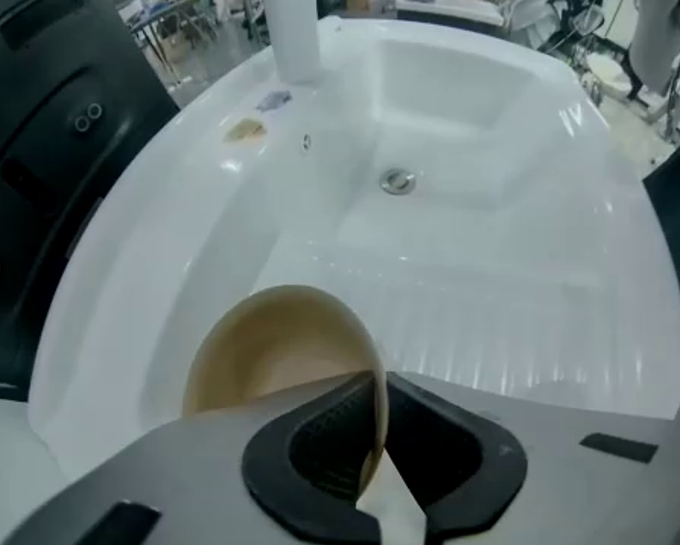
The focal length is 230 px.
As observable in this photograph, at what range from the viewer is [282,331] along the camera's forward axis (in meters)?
0.134

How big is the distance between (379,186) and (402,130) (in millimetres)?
151

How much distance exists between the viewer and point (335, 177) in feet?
0.973

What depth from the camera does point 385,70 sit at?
0.328 metres

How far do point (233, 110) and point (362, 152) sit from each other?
0.701 ft

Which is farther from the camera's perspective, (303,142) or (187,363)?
(303,142)

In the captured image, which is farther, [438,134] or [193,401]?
[438,134]

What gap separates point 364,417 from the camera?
0.304 feet

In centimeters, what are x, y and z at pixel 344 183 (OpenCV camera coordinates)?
(0.5, -12.9, 32.0)

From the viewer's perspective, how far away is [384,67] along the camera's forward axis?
324mm

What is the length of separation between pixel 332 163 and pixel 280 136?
0.097 metres

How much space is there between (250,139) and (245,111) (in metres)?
0.050

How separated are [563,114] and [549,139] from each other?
0.048m

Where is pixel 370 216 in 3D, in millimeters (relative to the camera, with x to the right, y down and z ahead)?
(44, -82, 328)

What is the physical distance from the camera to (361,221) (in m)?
0.325

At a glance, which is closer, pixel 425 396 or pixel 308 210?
pixel 425 396

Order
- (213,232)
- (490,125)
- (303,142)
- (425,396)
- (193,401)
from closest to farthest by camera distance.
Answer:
(425,396) → (193,401) → (213,232) → (303,142) → (490,125)

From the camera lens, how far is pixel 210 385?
0.132m

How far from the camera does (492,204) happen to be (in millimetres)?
308

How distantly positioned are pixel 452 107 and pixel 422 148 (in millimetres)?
106

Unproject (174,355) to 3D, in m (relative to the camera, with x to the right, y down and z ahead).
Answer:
(-0.112, 0.056, 0.138)

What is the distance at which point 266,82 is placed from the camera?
0.228 m

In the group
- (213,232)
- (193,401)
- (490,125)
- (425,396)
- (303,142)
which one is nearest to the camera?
(425,396)
